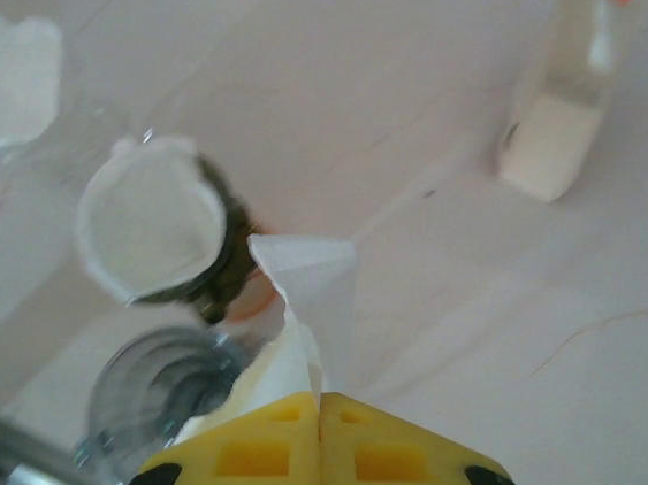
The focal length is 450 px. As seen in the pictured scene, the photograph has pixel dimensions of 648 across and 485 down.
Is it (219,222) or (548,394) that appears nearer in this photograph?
(219,222)

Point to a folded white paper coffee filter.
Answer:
(312, 287)

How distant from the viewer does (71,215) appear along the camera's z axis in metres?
0.491

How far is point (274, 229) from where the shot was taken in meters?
0.454

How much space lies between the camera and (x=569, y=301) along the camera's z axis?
39.9 cm

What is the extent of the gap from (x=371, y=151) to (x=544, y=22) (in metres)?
0.225

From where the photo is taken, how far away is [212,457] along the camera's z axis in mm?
64

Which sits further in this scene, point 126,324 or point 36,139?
point 126,324

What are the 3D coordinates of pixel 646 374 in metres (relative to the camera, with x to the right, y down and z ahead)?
(0.269, 0.110, 0.376)

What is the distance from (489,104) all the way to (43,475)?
57.0 cm

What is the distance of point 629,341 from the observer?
0.384 metres

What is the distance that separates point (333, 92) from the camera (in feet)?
1.590

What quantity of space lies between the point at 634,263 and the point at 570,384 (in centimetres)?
12.2

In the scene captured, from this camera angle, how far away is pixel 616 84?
44.5cm

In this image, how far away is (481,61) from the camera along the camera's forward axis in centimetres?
47.1

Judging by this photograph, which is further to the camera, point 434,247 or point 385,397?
point 434,247

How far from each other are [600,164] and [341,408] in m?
0.441

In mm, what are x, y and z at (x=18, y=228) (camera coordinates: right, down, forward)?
(-341, -16, 496)
